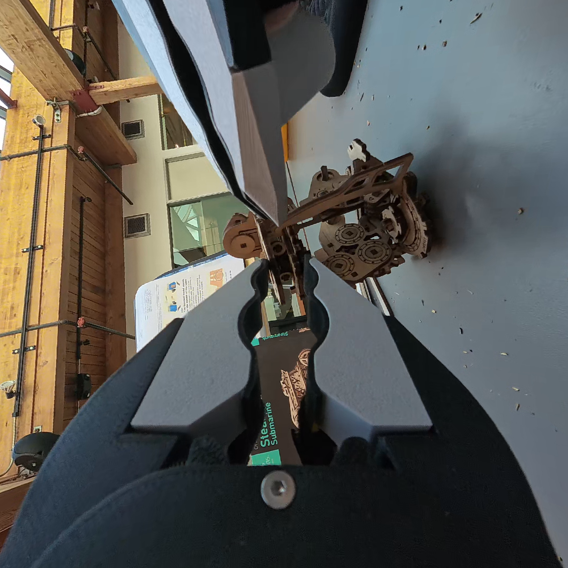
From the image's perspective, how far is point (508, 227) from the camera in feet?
0.361

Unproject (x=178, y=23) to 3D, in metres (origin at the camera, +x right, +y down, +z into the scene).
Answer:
(-0.034, -0.083, 0.095)

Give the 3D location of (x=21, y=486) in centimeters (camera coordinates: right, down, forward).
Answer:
(-184.7, 142.9, 207.6)

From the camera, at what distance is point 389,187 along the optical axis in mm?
153

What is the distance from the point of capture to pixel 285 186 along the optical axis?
4.94 inches

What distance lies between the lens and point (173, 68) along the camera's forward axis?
0.378 ft

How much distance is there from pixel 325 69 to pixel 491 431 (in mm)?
134

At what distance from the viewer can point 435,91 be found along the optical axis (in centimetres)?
13.5

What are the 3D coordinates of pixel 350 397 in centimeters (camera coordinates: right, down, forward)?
(1.6, 2.7, 6.9)

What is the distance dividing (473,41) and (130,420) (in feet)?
0.550

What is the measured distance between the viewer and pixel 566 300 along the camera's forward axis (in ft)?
0.307

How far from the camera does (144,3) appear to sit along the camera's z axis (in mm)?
105

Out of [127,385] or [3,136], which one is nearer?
[127,385]

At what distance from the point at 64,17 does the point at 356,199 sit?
23.375 ft

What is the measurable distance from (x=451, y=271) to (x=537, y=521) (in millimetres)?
121

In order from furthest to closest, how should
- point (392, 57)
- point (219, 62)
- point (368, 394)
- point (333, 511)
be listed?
point (392, 57) → point (219, 62) → point (368, 394) → point (333, 511)

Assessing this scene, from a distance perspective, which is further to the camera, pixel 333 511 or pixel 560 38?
pixel 560 38

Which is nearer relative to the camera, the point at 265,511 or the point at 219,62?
the point at 265,511

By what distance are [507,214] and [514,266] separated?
0.066ft

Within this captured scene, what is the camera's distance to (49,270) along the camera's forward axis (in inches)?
130.96

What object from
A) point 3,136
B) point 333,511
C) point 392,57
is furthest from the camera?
point 3,136

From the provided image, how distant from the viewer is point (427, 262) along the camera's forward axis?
0.172 metres

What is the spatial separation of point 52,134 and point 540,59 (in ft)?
17.593
